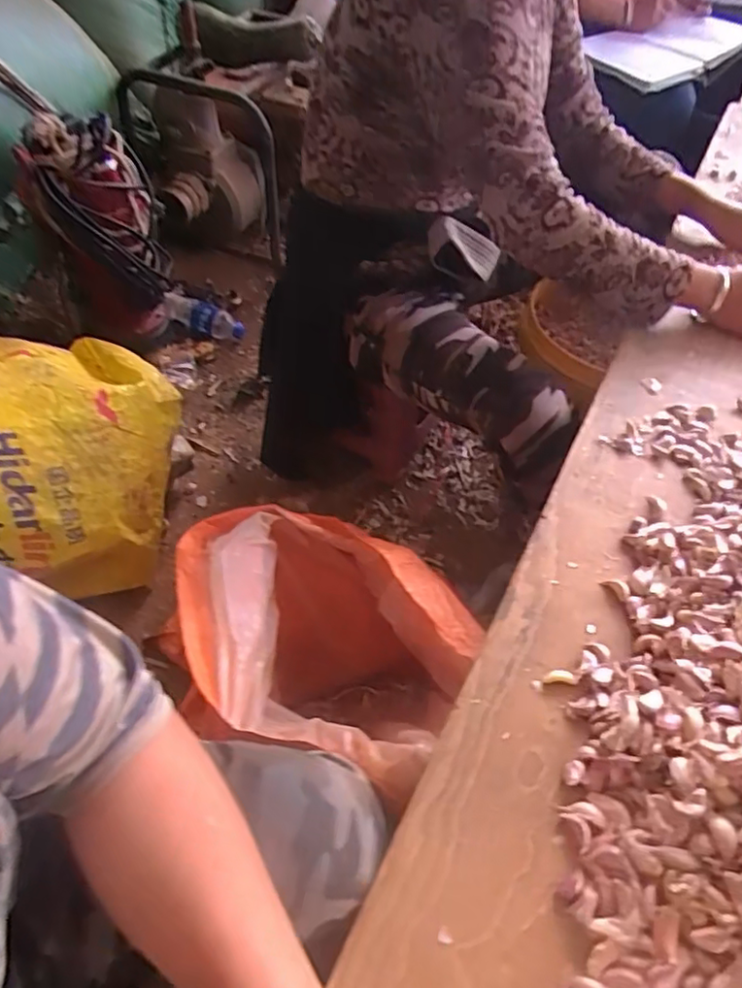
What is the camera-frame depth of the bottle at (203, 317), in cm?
140.8
